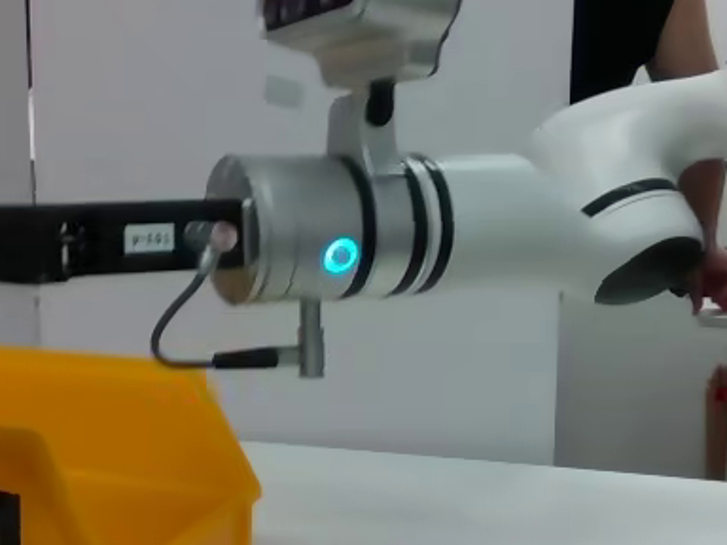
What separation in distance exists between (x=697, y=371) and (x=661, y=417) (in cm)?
13.8

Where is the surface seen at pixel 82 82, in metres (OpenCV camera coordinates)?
(-0.212, -0.144, 0.872)

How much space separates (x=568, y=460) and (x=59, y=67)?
220.2 centimetres

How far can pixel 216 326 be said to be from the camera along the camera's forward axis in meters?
0.883

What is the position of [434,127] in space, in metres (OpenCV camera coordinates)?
(0.050, -0.103, 0.830)

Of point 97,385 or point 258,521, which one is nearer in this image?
point 97,385

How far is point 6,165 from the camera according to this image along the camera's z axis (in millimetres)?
847

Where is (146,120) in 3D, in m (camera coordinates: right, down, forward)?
(-0.163, -0.115, 0.868)

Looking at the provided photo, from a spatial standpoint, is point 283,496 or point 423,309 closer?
point 283,496

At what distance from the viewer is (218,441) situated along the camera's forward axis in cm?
54.9

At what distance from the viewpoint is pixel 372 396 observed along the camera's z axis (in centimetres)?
86.5

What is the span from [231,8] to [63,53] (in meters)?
0.136

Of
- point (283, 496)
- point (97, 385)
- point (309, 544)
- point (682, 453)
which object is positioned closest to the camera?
point (97, 385)

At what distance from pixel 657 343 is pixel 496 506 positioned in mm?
2131

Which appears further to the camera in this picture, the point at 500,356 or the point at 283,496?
the point at 500,356

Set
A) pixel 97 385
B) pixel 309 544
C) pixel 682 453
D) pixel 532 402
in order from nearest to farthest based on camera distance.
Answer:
1. pixel 97 385
2. pixel 309 544
3. pixel 532 402
4. pixel 682 453

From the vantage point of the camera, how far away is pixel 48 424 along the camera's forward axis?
0.574m

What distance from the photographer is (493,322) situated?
0.841 m

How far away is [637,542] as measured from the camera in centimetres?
66.8

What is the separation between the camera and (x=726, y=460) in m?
2.401

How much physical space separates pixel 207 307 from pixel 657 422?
83.18 inches

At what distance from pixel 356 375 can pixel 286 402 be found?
6.0 centimetres

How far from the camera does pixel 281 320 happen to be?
2.859 feet
